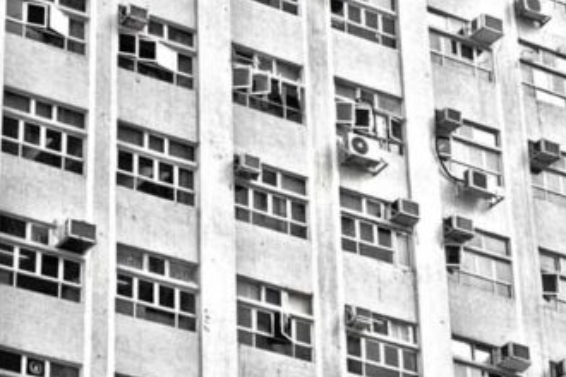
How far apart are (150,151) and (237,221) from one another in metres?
1.97

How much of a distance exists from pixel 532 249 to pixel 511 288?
1.05 meters

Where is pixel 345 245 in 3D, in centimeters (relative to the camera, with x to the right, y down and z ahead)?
(112, 103, 4487)

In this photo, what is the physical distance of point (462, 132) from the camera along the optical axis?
156 ft

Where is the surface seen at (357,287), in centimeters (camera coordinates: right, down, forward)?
(132, 175, 4443)

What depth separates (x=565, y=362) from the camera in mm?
45669

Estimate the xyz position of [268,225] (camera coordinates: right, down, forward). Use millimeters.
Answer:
(-256, 648, 44034)

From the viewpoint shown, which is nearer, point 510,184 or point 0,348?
point 0,348

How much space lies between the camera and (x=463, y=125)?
47.6 meters

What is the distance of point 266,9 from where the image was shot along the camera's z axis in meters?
46.4

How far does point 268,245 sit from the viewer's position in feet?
143

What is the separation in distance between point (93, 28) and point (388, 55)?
255 inches

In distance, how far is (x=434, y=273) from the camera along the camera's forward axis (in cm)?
4543

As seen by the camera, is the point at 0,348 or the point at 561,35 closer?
the point at 0,348

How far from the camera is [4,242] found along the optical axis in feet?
134

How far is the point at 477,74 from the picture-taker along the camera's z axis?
48637 mm

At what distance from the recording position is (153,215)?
140ft

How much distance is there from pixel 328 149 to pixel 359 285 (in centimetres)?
268

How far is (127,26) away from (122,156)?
2585mm

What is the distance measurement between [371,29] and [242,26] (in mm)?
3097
